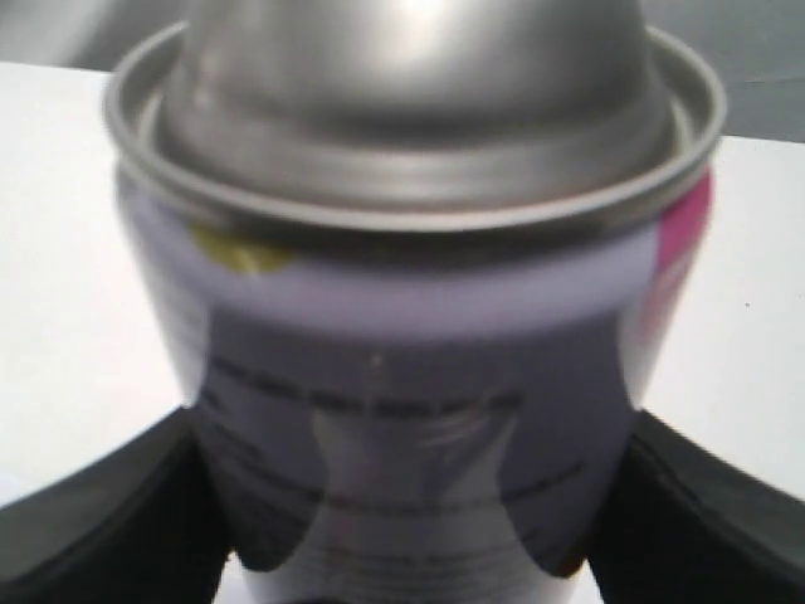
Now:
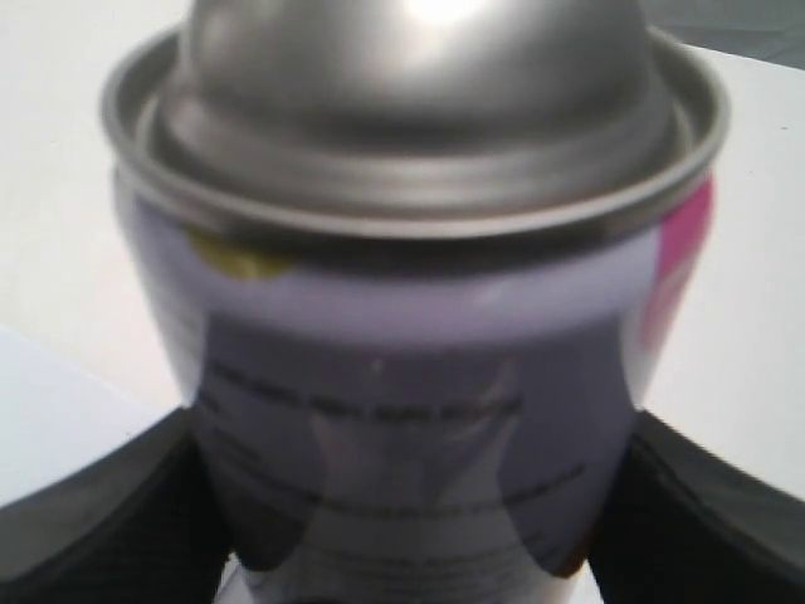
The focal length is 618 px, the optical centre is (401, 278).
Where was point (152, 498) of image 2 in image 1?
on the gripper
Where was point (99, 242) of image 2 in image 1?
[98, 381]
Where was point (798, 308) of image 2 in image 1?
[735, 365]
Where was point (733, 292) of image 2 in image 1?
[676, 356]
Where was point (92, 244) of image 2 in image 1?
[91, 384]
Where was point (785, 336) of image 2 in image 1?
[726, 393]
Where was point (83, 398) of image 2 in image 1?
hidden
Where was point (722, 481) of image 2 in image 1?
on the gripper
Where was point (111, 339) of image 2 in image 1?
hidden
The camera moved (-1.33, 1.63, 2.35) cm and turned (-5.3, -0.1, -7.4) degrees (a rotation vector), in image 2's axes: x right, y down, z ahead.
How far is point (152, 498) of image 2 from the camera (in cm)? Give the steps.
In image 1: it moves with the camera, so can't triangulate
Depth by eye ≈ 8.1 cm
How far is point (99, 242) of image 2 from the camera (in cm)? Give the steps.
In image 1: (98, 381)
Lens distortion: small
With the camera's turn undone = (98, 381) rotated by (5.3, 0.1, 7.4) degrees = (95, 284)
Disparity in y = 284 − 242 = 42 px
Pixels from centre = 284 − 278 = 6 px
Depth = (focal length × move down − pixels from centre × move ahead) / disparity = (618 × 1.63 − 6 × 2.35) / 42 = (1007.34 − 14.1) / 42 = 993.24 / 42 = 23.6 cm
